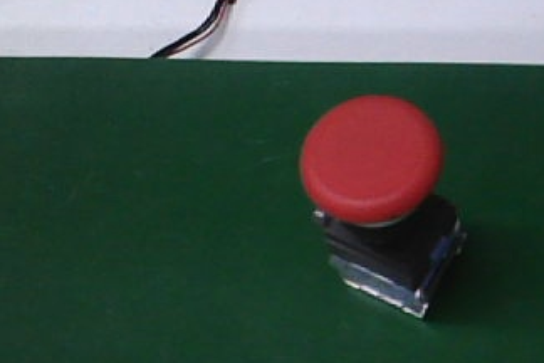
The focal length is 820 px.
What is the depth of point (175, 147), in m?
0.315
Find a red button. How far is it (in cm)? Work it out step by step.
Pixel: (371, 157)
Edge pixels: (301, 159), (442, 159)
Size in the image = 442 - 301 = 141 px
Actual size ~ 3.6 cm
Distance = focal length * actual size / size in the image = 820 * 3.6 / 141 = 20.9 cm
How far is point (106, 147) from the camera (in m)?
0.321
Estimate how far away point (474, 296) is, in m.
0.273
